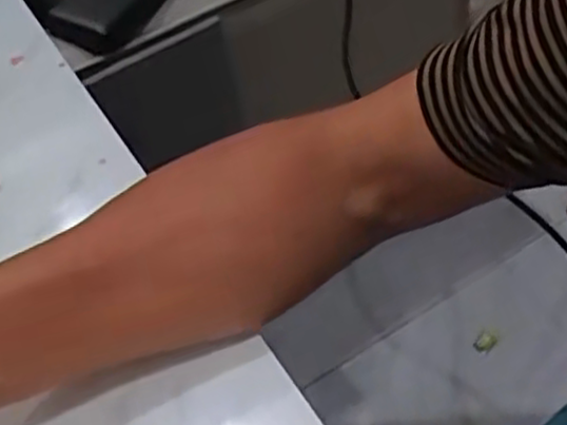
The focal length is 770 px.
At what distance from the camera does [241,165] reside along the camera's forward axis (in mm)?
382

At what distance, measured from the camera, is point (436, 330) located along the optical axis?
1085 mm

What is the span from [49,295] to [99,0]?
1.335 feet

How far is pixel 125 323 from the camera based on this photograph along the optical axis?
36.2cm

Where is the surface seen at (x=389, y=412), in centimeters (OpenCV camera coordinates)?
(13.5, 25.5, 99.2)

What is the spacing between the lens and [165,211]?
372 millimetres

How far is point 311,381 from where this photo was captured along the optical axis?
1021 millimetres

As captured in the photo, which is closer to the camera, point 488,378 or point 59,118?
point 59,118

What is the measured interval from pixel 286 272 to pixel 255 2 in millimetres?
405

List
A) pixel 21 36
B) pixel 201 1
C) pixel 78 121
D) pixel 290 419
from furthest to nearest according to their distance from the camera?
pixel 201 1
pixel 21 36
pixel 78 121
pixel 290 419

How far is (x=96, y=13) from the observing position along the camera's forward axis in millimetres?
673

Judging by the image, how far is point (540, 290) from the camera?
1113 millimetres

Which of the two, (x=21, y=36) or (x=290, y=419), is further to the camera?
(x=21, y=36)

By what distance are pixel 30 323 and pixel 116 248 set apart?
0.05 m

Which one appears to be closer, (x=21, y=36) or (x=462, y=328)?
(x=21, y=36)

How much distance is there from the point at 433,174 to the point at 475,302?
754mm

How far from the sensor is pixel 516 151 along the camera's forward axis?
1.074 feet

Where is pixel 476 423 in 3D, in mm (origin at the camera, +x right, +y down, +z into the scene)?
(239, 260, 961)

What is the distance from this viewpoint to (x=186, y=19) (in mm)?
690

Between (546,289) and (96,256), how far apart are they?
0.89 metres

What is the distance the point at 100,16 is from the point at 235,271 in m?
0.38

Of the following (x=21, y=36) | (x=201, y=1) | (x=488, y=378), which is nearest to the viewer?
(x=21, y=36)

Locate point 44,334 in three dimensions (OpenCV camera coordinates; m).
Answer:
(-0.105, 0.054, 0.347)
